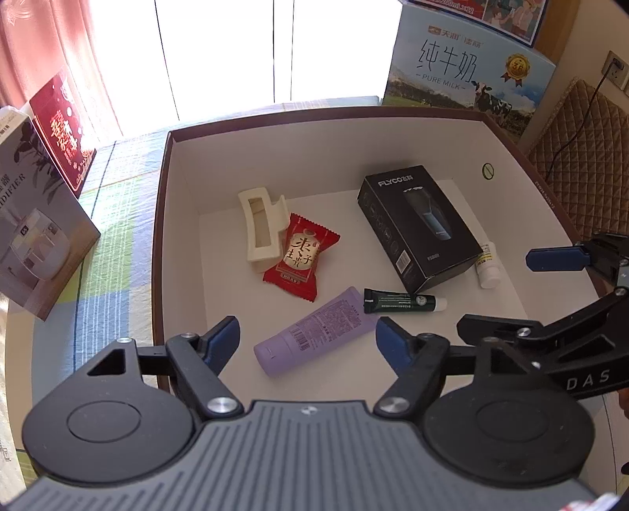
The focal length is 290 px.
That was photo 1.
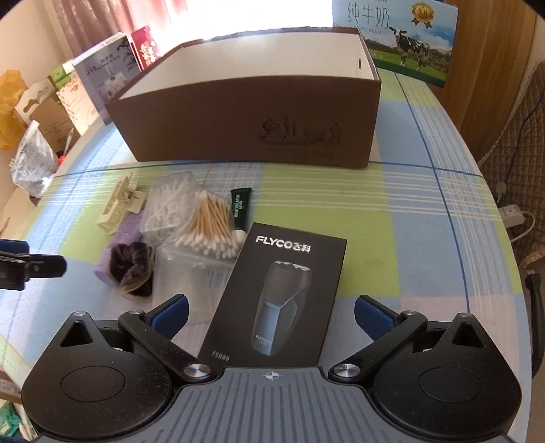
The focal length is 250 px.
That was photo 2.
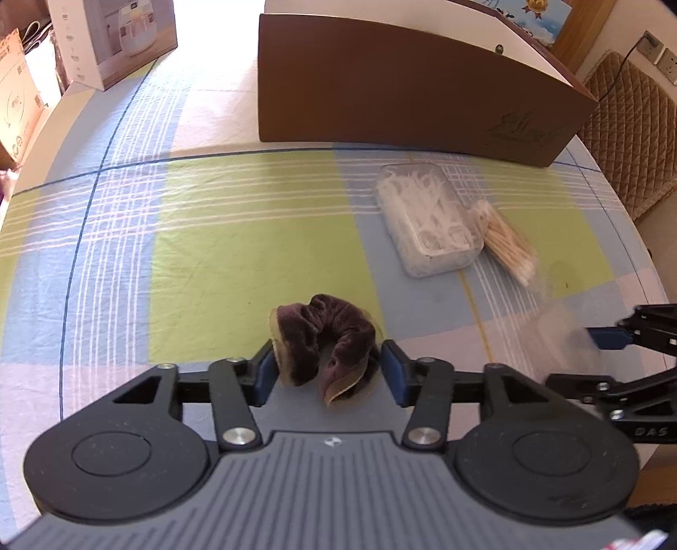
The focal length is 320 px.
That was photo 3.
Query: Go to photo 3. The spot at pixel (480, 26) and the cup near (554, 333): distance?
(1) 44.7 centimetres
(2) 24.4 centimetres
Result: (1) 44.7 centimetres
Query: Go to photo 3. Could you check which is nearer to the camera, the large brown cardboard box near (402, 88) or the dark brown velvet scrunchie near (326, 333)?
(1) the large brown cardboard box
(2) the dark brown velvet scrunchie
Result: (2) the dark brown velvet scrunchie
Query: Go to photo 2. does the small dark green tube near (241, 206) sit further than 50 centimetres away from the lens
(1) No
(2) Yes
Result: (1) No
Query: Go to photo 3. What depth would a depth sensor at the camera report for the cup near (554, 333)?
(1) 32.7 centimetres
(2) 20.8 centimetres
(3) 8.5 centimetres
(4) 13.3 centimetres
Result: (2) 20.8 centimetres
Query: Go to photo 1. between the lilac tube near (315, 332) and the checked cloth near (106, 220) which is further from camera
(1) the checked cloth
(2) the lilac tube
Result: (1) the checked cloth
